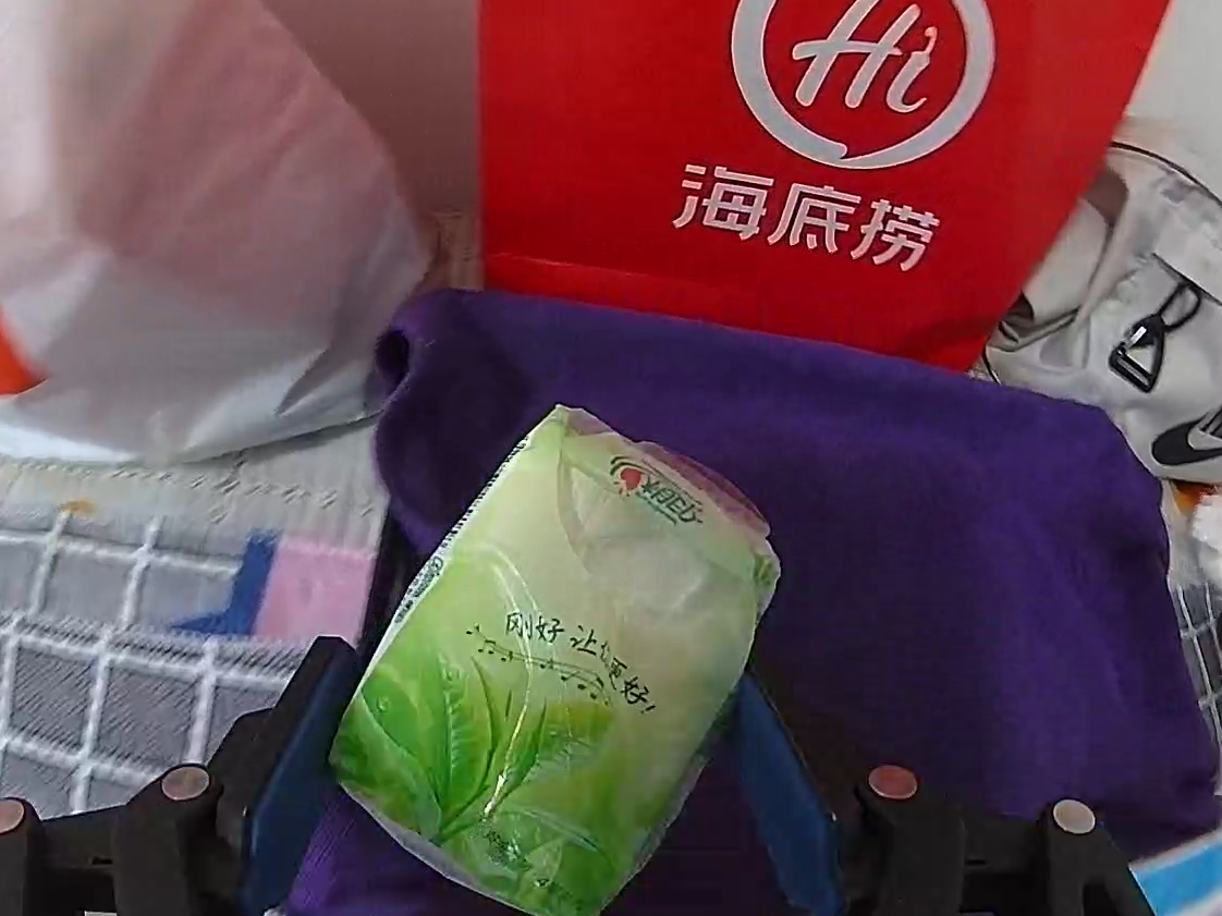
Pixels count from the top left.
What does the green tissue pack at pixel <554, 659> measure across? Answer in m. The green tissue pack at pixel <554, 659>: about 0.056 meters.
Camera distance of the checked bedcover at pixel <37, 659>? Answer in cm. It's 18.6 centimeters away.
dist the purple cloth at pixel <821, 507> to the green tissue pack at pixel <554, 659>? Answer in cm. My estimate is 18.0 centimeters.
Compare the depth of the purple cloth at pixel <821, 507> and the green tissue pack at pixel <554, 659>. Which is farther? The farther one is the purple cloth.
